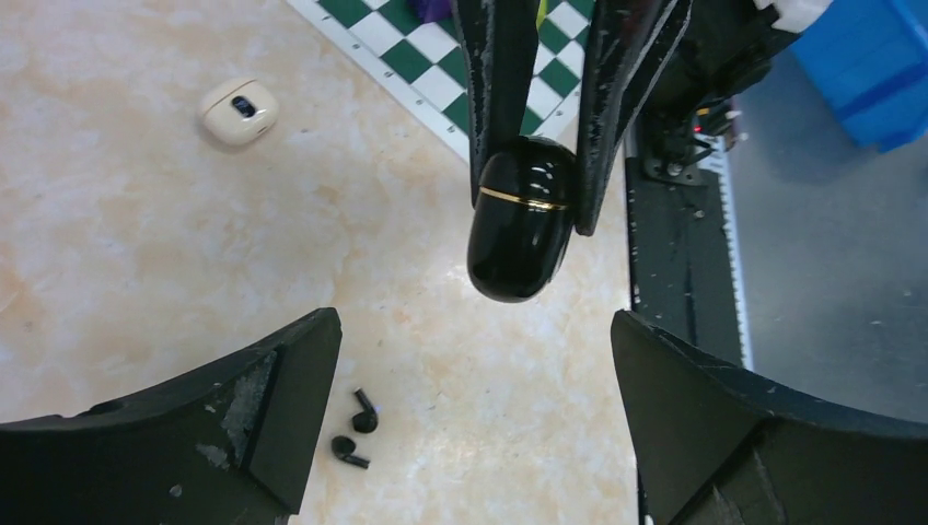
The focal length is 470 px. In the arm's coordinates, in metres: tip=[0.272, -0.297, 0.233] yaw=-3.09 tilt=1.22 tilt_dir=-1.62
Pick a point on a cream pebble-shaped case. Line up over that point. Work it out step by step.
Cream pebble-shaped case: at (239, 111)
Spot straight below the gripper: (471, 323)
Gap right in the picture ≈ -0.128 m
Gap up in the picture ≈ 0.189 m
Picture right, in the arm's axes = (cos(yaw), sin(yaw)) = (cos(-3.09), sin(-3.09)) = (-0.999, -0.052)
Picture up, in the arm's axes = (-sin(yaw), cos(yaw)) = (0.052, -0.999)
Move = gap right × picture right + gap up × picture up = -0.128 × (-0.999, -0.052) + 0.189 × (0.052, -0.999) = (0.138, -0.182) m
Target = tip + move = (0.272, -0.297) + (0.138, -0.182) = (0.410, -0.479) m
Distance to move = √(0.138² + (-0.182)²) = 0.228 m
Lined up to begin with (within 0.02 m)? 0.228 ≥ 0.02, so no
